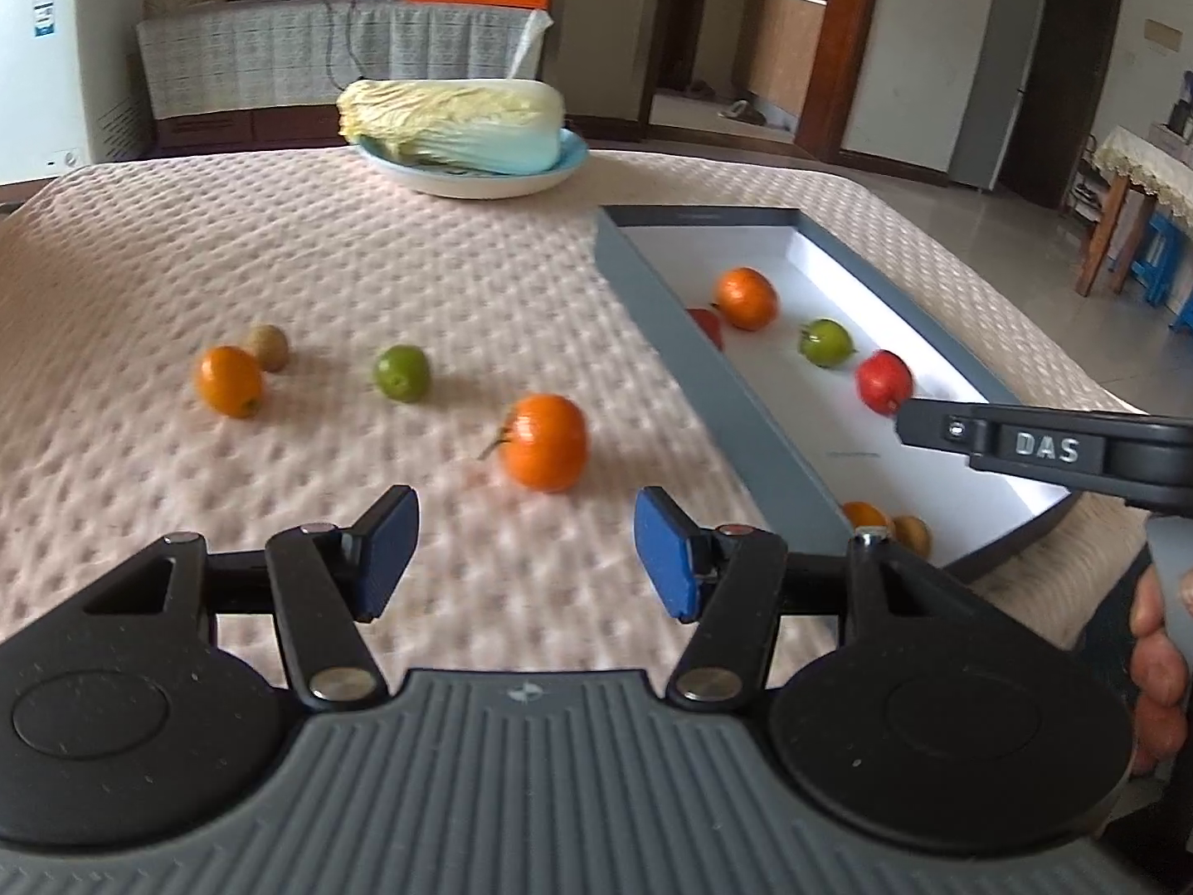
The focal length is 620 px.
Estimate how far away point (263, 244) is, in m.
0.399
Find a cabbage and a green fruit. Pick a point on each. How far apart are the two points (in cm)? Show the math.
Cabbage: at (489, 124), depth ≈ 48.0 cm
Green fruit: at (402, 372), depth ≈ 27.6 cm
Difference across the image ≈ 19.7 cm
Depth difference = 48.0 - 27.6 = 20.4 cm
Total distance = √(difference across the image² + depth difference²) = √(19.7² + 20.4²) = 28.4 cm
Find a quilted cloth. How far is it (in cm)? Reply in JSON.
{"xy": [38, 428], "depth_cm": 23.4}
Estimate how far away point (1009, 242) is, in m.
2.223
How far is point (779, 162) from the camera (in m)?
2.453
